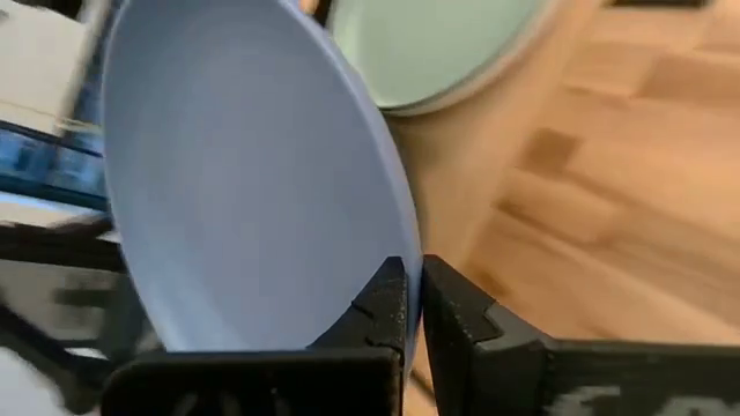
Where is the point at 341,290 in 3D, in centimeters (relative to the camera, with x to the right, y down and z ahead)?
(-1.3, 3.0, 13.5)

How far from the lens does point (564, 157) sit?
13.18 inches

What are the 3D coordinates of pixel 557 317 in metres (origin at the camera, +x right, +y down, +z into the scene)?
(0.148, 0.090, 0.309)

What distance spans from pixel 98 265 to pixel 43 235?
3.12 inches

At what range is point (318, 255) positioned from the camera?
141 mm

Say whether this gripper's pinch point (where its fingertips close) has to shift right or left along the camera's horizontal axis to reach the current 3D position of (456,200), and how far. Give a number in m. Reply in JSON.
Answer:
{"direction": "right", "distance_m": 0.036}

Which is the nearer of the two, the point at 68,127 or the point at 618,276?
the point at 618,276

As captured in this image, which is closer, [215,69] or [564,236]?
[215,69]

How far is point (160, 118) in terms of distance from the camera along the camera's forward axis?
0.17 meters

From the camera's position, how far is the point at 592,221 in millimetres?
309

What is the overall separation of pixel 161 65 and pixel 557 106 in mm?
325

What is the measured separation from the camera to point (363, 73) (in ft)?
0.94

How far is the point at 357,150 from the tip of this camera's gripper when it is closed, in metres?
0.04

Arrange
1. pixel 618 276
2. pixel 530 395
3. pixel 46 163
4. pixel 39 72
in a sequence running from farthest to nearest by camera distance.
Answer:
pixel 46 163 > pixel 39 72 > pixel 618 276 > pixel 530 395

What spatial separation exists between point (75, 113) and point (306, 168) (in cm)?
336.1

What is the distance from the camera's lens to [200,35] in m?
0.14

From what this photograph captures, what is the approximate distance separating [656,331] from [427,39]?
26.1cm

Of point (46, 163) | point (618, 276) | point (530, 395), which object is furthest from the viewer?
point (46, 163)

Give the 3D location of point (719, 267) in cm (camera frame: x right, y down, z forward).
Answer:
(23.0, 4.0, 25.1)

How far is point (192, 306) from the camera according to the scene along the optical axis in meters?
0.19

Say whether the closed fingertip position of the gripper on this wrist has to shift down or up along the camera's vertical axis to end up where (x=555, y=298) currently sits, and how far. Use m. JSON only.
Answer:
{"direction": "down", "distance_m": 0.058}

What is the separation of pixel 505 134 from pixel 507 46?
0.154ft

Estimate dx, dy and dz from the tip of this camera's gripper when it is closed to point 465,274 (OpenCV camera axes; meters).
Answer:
(0.075, 0.047, 0.262)

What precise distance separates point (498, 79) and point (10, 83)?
341.3 cm

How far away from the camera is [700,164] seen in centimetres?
27.1

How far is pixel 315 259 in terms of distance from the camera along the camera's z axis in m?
0.14
